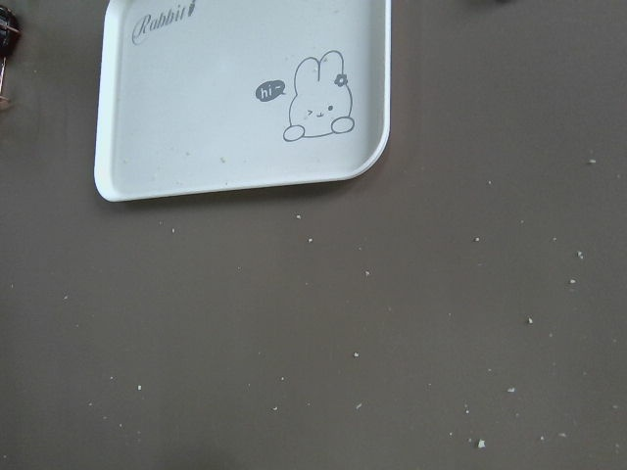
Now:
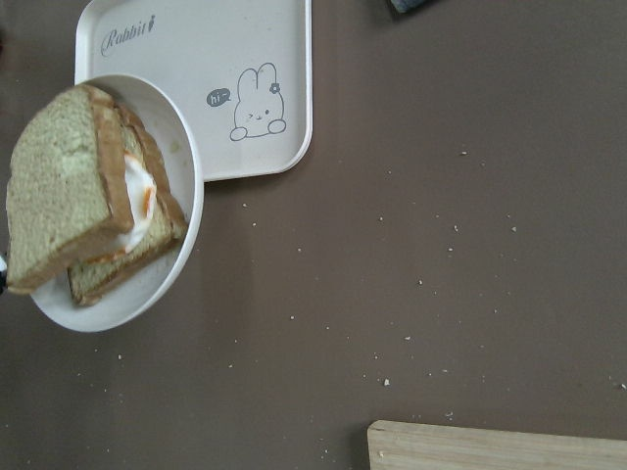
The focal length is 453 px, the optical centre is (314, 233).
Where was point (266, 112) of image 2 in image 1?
[330, 108]
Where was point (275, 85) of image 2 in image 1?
[342, 77]
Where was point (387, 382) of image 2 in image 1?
[482, 444]
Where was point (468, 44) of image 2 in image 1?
[599, 29]
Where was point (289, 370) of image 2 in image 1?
[351, 418]
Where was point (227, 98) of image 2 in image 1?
[281, 91]
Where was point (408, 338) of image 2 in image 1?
[511, 390]
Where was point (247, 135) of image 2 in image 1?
[304, 135]
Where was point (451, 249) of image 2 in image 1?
[573, 281]
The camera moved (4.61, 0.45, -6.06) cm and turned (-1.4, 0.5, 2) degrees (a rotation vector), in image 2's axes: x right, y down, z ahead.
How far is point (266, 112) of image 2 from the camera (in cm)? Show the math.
In image 1: (330, 108)
Lens distortion: small
With the camera's turn undone = (330, 108) rotated by (1.4, -0.5, -2) degrees = (322, 96)
Parallax in x = 322 - 266 = 56 px
Pixels from centre = 322 - 314 = 8 px
Depth = (focal length · move right - pixels from centre · move ahead) / parallax = (453 · 4.61 - 8 · (-6.06)) / 56 = (2088.33 - (-48.48)) / 56 = 2136.81 / 56 = 38.2 cm
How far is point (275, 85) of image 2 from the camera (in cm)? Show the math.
In image 1: (342, 77)
Lens distortion: small
With the camera's turn undone = (342, 77) rotated by (1.4, -0.5, -2) degrees = (333, 64)
Parallax in x = 333 - 275 = 58 px
Pixels from centre = 333 - 314 = 19 px
Depth = (focal length · move right - pixels from centre · move ahead) / parallax = (453 · 4.61 - 19 · (-6.06)) / 58 = (2088.33 - (-115.14)) / 58 = 2203.47 / 58 = 38.0 cm
